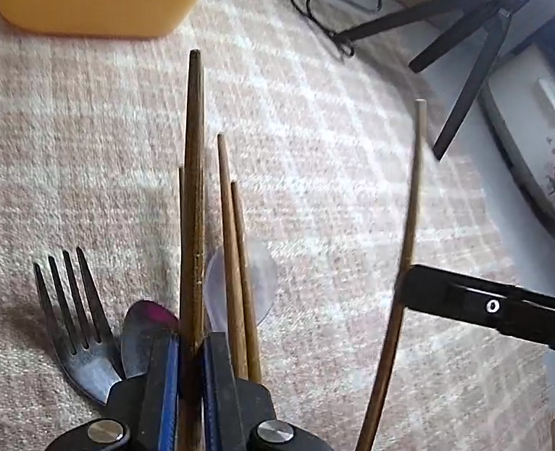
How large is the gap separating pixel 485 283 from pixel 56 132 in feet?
0.653

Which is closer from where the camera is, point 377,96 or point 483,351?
point 483,351

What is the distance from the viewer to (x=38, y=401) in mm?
135

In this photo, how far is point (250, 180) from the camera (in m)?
0.247

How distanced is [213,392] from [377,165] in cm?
27.9

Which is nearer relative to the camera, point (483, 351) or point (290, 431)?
point (290, 431)

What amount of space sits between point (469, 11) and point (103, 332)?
42.3cm

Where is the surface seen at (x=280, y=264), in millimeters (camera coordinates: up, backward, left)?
(-20, -234, -2)

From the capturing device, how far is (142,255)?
0.187 metres

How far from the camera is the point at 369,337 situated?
25.5 centimetres

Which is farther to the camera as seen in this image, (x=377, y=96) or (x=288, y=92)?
(x=377, y=96)

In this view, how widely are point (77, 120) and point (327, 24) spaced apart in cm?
30.3

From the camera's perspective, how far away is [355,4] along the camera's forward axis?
495 millimetres

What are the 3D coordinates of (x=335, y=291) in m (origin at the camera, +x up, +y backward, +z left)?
(-0.037, -0.252, -0.033)

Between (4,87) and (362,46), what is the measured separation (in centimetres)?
36.2

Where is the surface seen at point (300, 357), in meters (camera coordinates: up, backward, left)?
(-0.065, -0.217, -0.013)

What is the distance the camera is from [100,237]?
17.8 centimetres

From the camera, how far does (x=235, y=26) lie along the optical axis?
0.311 m

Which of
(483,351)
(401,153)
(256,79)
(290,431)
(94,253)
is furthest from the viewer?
(401,153)

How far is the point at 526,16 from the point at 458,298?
670 mm

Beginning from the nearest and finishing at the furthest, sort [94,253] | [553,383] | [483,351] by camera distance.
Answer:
[94,253] < [483,351] < [553,383]

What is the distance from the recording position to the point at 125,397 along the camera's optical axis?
8.6 cm

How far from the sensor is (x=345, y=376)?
0.230 metres
